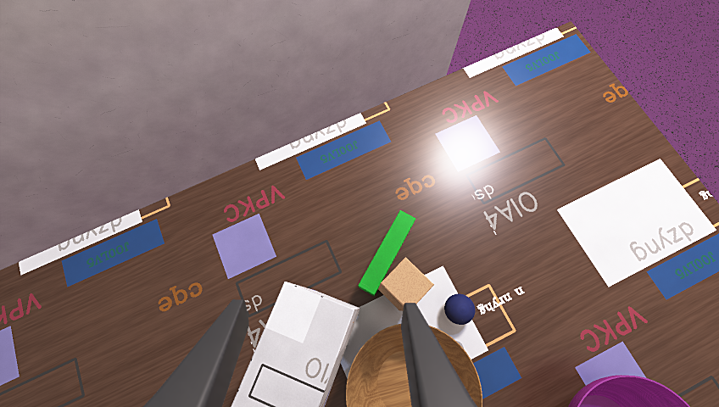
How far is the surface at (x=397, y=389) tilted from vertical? 90°
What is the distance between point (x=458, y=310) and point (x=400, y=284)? 11.6 cm
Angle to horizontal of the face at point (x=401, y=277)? 0°
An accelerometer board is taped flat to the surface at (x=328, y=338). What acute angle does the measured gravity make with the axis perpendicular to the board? 0°
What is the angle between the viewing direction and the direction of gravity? 16°
